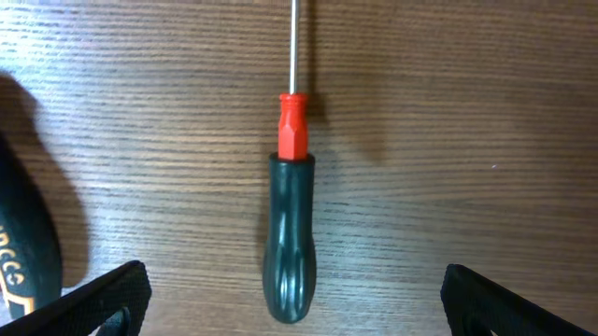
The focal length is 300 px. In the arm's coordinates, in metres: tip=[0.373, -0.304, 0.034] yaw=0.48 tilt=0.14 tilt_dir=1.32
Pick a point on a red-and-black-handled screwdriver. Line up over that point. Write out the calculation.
Red-and-black-handled screwdriver: pixel (290, 258)
Going straight down, the gripper lands at: (290, 236)
Offset right in the image ≈ -0.001 m
Offset up in the image ≈ -0.010 m
Image right, in the arm's axes = (cos(yaw), sin(yaw)) = (cos(0.48), sin(0.48)) = (0.887, 0.462)
Image up, in the arm's axes = (-sin(yaw), cos(yaw)) = (-0.462, 0.887)
Move = offset right × image right + offset up × image up = -0.001 × (0.887, 0.462) + (-0.010) × (-0.462, 0.887) = (0.004, -0.009) m
New position = tip + move = (0.373, -0.304) + (0.004, -0.009) = (0.377, -0.313) m
Distance to move = √(0.004² + (-0.009)²) = 0.010 m
Already lined up (within 0.02 m)? 0.010 < 0.02, so yes
